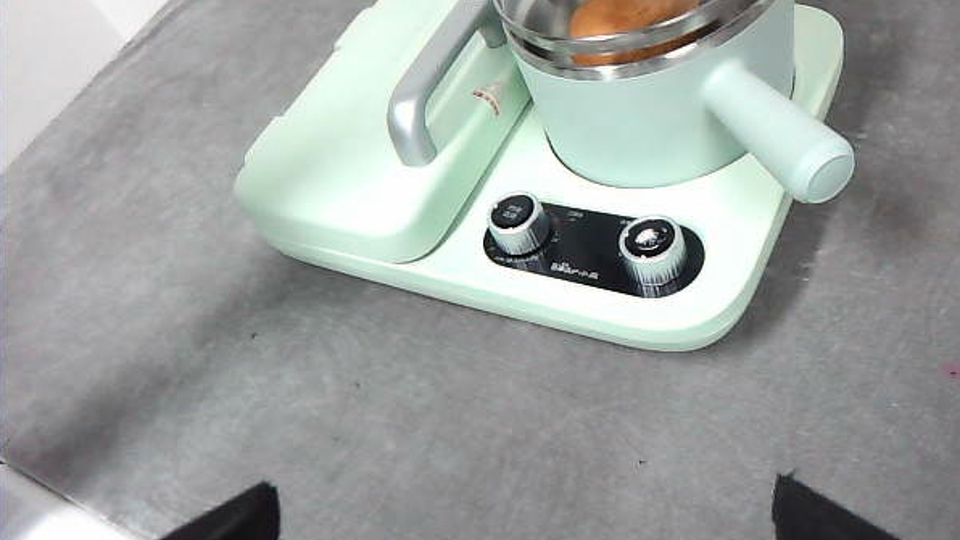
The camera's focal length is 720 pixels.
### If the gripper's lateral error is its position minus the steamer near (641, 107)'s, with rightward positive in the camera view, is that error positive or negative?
negative

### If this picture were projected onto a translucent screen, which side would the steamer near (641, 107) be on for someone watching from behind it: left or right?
left

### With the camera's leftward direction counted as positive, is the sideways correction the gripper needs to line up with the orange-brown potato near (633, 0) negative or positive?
negative

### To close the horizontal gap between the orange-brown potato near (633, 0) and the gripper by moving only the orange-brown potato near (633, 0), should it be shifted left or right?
left

